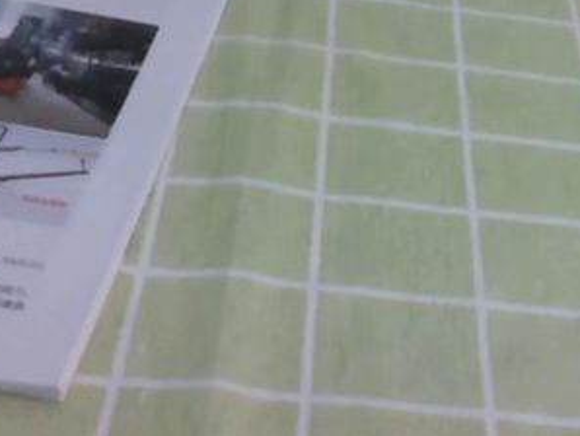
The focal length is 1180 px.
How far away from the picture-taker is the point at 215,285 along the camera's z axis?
1.083ft

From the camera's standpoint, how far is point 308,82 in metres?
0.406

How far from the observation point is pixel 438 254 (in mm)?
349

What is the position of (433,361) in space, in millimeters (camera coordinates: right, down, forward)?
(38, 39, 317)

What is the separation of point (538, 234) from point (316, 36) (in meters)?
0.120

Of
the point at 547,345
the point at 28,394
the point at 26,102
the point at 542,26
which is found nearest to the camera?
the point at 28,394

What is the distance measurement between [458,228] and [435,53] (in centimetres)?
9.6

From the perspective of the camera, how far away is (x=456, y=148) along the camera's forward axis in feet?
1.269

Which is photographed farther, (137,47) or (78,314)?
(137,47)

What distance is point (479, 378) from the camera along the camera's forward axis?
31.3cm

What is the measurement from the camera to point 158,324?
0.317 meters

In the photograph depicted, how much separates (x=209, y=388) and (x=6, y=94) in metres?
0.134

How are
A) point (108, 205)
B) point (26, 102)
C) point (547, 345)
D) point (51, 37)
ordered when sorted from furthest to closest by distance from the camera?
1. point (51, 37)
2. point (26, 102)
3. point (108, 205)
4. point (547, 345)

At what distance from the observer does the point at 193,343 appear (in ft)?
1.028

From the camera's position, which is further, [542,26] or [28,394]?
[542,26]

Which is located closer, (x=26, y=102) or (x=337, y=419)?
(x=337, y=419)

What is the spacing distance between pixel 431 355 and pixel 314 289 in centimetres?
3.9

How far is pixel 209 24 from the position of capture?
0.427 metres

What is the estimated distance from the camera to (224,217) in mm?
352

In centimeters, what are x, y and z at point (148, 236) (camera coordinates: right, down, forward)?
(-4.0, 0.5, 34.2)

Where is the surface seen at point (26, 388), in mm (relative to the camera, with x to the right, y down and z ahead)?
(-64, 41, 298)

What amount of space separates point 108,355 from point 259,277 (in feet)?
0.161

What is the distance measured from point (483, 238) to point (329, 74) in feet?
0.299
